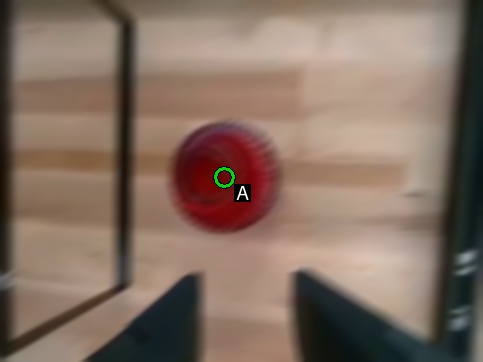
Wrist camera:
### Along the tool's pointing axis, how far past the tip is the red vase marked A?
3.8 in

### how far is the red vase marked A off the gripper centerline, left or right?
Left by 0.1 in

